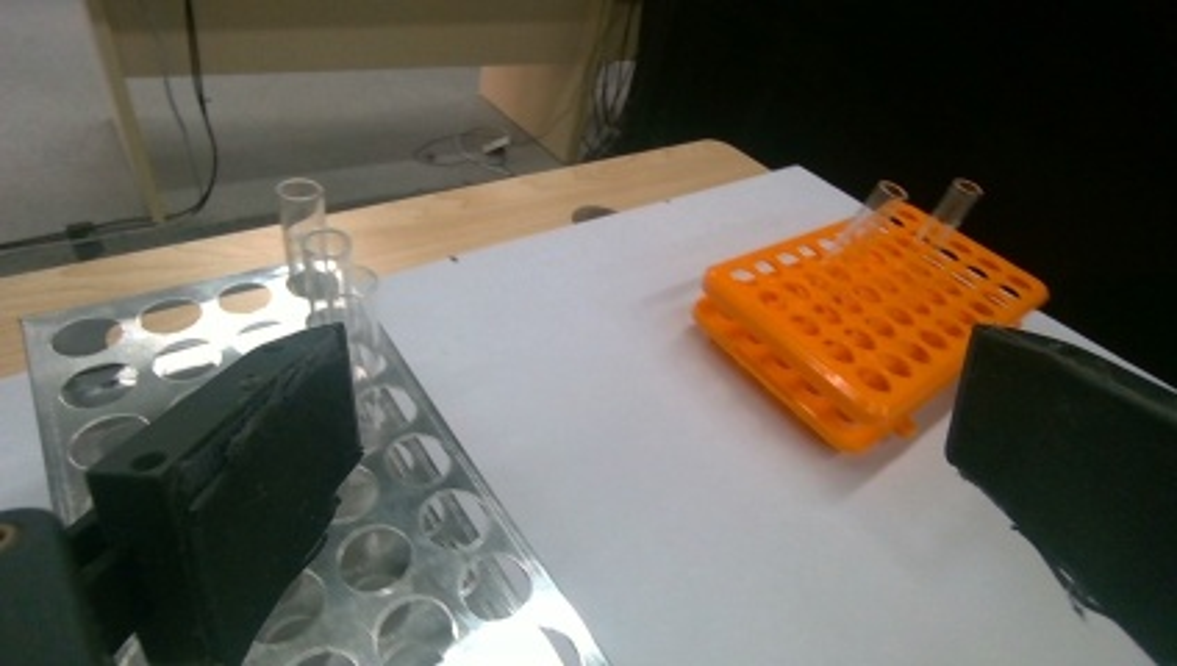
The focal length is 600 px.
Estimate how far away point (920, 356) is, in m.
0.329
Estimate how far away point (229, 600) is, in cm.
6.1
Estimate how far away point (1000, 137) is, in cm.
96.8
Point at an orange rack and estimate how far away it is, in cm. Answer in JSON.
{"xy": [845, 326], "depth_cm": 33.0}
